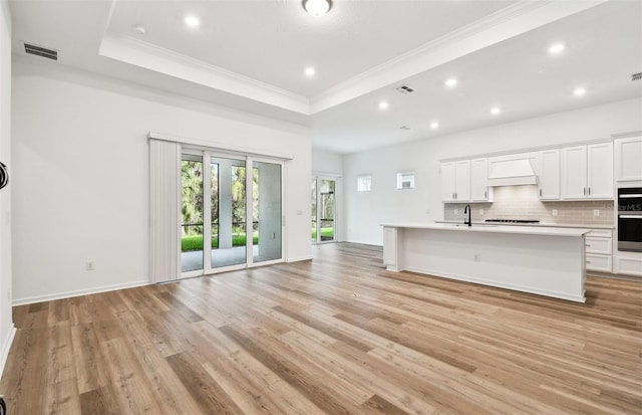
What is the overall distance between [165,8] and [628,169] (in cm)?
744

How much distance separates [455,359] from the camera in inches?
94.2

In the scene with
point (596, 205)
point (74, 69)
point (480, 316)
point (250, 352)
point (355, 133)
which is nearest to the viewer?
point (250, 352)

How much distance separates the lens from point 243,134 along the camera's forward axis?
5.90 m

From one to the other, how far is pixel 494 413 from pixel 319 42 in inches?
167

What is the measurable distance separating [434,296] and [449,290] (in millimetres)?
441

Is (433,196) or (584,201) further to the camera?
(433,196)

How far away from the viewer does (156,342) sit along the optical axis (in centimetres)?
271

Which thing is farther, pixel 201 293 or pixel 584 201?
pixel 584 201

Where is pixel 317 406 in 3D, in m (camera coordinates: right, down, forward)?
(-0.02, 1.23, 1.84)

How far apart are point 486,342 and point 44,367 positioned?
3636 millimetres

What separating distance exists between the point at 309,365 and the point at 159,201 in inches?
149

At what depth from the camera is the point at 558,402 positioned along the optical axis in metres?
1.86

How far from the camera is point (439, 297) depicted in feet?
13.0

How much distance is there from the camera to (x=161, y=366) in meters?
2.30

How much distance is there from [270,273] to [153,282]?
1.86 meters

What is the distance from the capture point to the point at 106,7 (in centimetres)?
300

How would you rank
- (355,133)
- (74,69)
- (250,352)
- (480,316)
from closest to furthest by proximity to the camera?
(250,352)
(480,316)
(74,69)
(355,133)

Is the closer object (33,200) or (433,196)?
(33,200)

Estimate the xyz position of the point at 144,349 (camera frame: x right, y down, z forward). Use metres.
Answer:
(-1.52, 1.22, 2.57)

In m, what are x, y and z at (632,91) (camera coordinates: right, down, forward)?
(5.31, -1.96, 5.07)

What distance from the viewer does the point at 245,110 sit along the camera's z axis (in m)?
5.83

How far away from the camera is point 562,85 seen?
15.9 feet
